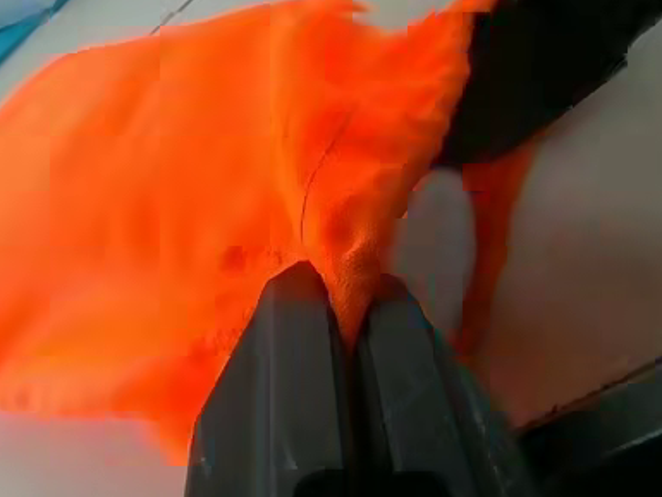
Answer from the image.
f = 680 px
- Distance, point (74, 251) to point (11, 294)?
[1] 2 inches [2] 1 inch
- [2]
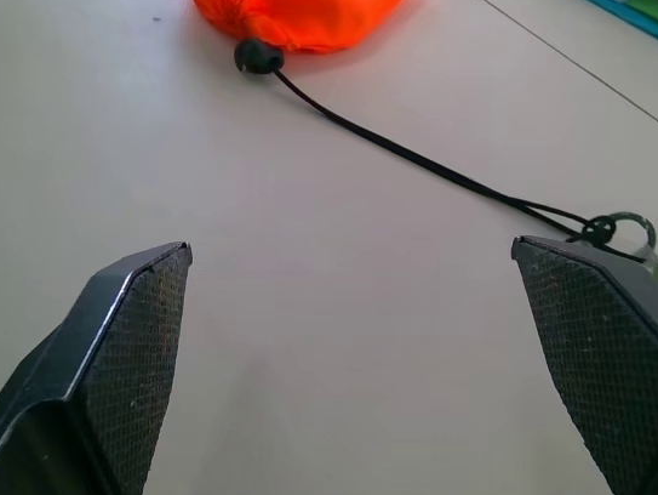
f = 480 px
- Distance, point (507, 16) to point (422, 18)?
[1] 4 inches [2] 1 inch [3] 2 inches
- [1]
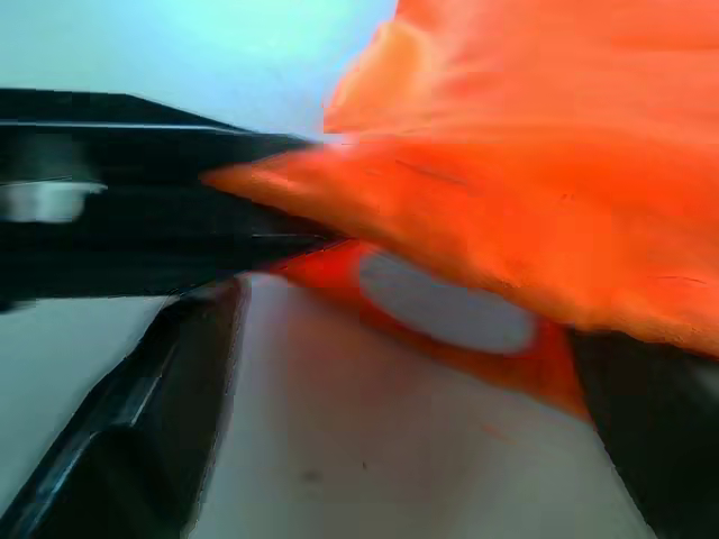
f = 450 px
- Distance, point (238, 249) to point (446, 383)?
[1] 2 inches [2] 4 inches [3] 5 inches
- [1]
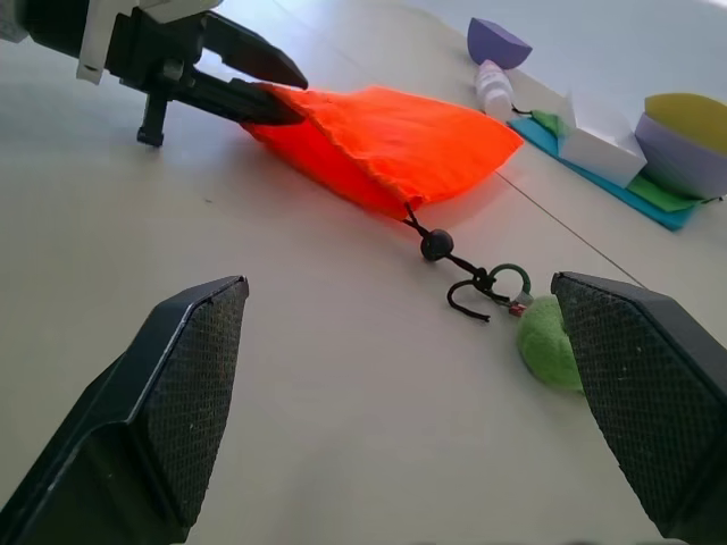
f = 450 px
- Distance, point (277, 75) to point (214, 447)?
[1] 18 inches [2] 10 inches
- [2]
